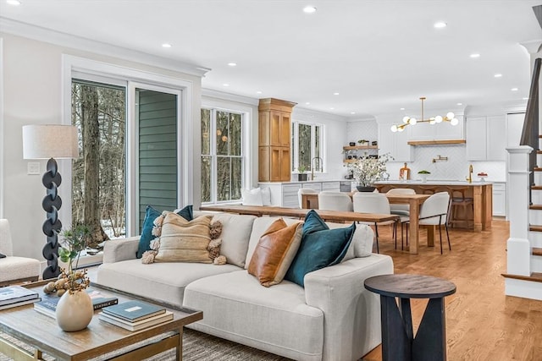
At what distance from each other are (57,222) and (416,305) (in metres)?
3.51

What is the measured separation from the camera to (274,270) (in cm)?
284

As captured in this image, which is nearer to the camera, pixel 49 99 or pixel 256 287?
pixel 256 287

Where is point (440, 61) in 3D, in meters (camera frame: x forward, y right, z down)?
(6.14, 2.34, -1.65)

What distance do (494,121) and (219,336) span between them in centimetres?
948

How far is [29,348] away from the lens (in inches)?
103

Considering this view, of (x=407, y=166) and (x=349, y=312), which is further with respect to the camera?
(x=407, y=166)

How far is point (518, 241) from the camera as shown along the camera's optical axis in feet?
13.1

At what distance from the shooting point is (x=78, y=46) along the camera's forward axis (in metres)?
5.12

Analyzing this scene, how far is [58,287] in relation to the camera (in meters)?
2.53

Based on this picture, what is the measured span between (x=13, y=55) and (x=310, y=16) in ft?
10.0

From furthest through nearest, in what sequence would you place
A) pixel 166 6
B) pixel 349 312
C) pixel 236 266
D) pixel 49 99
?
pixel 49 99, pixel 166 6, pixel 236 266, pixel 349 312

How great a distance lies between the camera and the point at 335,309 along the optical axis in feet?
7.93

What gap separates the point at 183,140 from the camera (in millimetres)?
6395

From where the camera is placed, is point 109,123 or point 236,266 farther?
point 109,123

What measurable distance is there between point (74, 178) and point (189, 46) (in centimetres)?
210

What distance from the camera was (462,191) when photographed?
8492mm

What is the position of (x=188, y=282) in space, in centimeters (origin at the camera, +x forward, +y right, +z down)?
(304, -57, 70)

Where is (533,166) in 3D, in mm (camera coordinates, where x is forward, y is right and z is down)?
(4426, 2615, -135)

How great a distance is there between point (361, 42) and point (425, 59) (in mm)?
1316

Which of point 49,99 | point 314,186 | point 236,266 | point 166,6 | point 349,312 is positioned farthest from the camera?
point 314,186

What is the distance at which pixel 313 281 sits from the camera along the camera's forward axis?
96.4 inches

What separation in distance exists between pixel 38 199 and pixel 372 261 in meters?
3.71
